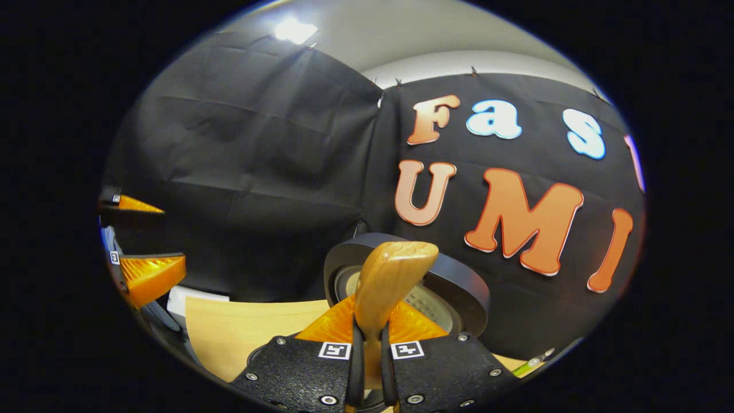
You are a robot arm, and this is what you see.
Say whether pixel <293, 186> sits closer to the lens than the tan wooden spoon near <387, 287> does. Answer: no
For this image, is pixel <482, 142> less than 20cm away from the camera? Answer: no
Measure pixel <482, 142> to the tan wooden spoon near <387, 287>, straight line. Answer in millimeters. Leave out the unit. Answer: 656
